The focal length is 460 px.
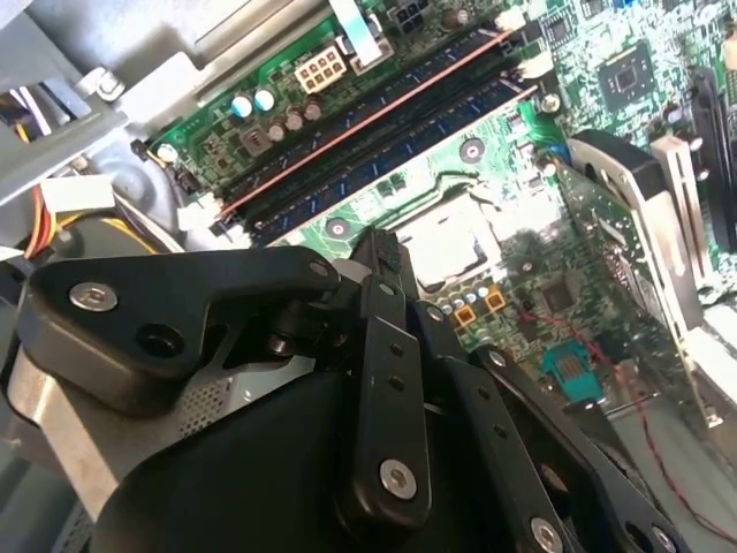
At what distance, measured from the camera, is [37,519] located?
18.1 cm

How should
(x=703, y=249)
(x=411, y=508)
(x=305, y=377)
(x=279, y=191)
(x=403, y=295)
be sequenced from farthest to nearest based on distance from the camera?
(x=703, y=249), (x=279, y=191), (x=403, y=295), (x=305, y=377), (x=411, y=508)

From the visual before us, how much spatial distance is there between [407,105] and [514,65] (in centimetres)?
4.6

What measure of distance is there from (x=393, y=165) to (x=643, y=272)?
10.7 centimetres

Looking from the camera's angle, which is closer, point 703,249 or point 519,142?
point 519,142

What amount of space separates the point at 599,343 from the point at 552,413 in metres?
0.200

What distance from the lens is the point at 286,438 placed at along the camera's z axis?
0.069m

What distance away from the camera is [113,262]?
0.253 ft

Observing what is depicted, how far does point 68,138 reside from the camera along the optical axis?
0.159 m

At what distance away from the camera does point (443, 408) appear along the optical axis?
0.092 m

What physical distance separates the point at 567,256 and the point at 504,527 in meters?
0.211

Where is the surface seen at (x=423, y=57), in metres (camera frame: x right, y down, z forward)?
(0.023, -0.090, 0.187)

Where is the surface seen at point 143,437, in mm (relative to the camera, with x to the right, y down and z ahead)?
(-32, 23, 65)

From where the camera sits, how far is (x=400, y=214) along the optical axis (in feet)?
0.747

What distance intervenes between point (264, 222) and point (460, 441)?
15.5 centimetres

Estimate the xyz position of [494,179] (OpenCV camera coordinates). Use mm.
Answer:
(62, -47, 221)

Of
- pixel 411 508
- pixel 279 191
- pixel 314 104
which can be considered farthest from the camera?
pixel 279 191

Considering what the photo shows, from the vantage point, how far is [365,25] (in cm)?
16.5

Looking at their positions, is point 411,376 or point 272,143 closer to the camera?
point 411,376

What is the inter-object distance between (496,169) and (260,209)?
0.114 metres

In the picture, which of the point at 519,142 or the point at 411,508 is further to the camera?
the point at 519,142

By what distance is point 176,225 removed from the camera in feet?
0.764

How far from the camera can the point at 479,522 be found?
6.9 centimetres
